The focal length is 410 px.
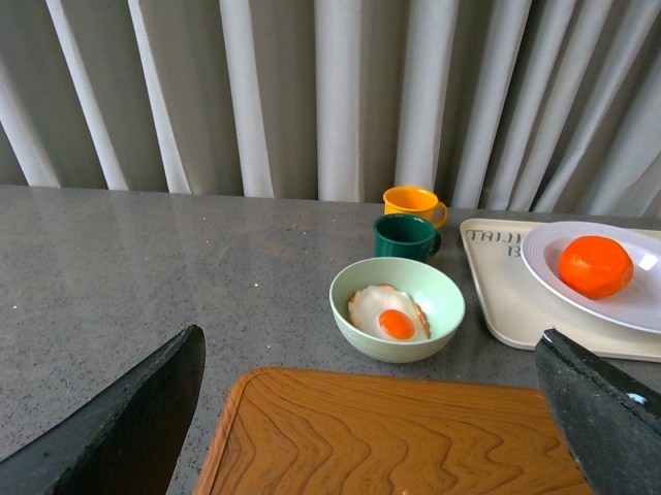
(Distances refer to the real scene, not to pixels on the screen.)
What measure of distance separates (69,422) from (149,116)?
70.6 cm

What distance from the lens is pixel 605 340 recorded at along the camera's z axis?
423 millimetres

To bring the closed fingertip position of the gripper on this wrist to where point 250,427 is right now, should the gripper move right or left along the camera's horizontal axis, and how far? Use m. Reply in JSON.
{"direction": "left", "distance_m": 0.071}

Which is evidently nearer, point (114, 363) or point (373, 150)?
point (114, 363)

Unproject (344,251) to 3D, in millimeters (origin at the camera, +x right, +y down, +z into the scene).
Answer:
(20, -3, 564)

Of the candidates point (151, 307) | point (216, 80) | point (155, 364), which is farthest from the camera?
point (216, 80)

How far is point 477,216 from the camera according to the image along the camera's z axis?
0.666 meters

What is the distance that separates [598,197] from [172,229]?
2.229 ft

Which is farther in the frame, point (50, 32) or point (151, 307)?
point (50, 32)

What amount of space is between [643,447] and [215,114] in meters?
0.689

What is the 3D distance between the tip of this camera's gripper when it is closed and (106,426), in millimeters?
58

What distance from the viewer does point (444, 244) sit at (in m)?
0.586

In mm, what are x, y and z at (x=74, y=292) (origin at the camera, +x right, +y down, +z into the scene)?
(-301, 46, 483)

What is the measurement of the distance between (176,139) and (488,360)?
0.538 meters

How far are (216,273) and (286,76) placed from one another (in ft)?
1.023

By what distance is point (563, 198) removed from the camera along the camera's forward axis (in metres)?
0.677

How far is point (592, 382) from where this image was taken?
8.0cm

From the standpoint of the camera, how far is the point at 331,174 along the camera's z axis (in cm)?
67.5

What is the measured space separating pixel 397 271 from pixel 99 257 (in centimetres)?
39.3

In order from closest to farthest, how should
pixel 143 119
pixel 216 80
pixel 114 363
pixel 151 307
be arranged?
pixel 114 363 → pixel 151 307 → pixel 216 80 → pixel 143 119

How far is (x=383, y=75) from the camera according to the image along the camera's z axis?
0.594 metres

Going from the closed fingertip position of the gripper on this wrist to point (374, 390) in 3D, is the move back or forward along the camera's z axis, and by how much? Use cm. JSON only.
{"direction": "forward", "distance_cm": 25.1}

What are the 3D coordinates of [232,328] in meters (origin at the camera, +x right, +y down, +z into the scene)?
(-0.102, 0.079, 0.432)

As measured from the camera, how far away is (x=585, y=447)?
8.2 centimetres

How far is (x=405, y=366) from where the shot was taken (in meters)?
0.388

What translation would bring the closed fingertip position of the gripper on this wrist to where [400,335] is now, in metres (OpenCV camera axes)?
(0.058, 0.057, 0.290)
